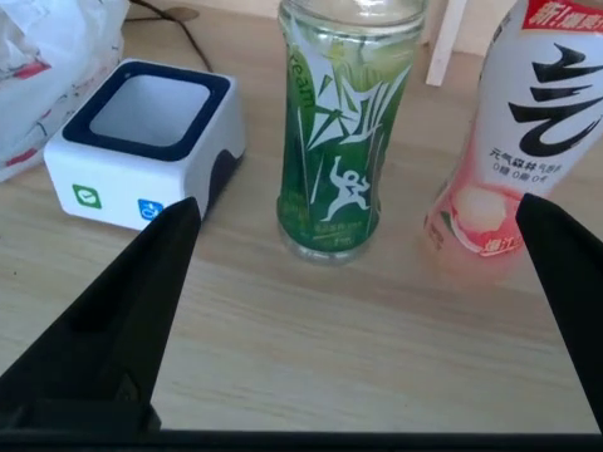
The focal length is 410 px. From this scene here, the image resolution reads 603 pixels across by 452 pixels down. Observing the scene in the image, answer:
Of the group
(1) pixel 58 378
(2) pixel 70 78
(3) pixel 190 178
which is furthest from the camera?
(2) pixel 70 78

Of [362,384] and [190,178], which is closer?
[362,384]

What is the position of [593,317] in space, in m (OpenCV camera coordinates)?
(0.063, 0.020, 0.084)

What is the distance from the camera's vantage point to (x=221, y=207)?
316 mm

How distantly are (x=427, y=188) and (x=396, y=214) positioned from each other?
42 mm

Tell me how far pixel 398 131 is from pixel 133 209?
0.801ft

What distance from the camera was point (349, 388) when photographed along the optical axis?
22.8 cm

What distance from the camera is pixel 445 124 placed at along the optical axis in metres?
0.397

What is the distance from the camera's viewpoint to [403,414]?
8.64 inches

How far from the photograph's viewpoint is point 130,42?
1.627ft

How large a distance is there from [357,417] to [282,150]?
0.749ft

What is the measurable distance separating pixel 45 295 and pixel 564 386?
0.317 metres

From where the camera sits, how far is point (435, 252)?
0.891 feet

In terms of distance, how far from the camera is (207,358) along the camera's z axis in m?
0.239

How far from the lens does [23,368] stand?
0.071 m

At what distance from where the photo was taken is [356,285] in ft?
0.893

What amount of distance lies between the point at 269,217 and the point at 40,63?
0.319 metres

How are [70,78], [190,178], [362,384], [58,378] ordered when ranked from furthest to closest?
[70,78] → [190,178] → [362,384] → [58,378]

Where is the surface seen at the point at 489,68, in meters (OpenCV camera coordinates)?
(0.089, -0.074, 0.187)

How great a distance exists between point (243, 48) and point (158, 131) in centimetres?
25.9

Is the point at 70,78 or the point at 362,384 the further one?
the point at 70,78

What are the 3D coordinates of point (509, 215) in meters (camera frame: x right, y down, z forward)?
(0.115, -0.006, 0.220)

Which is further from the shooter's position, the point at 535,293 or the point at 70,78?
the point at 70,78
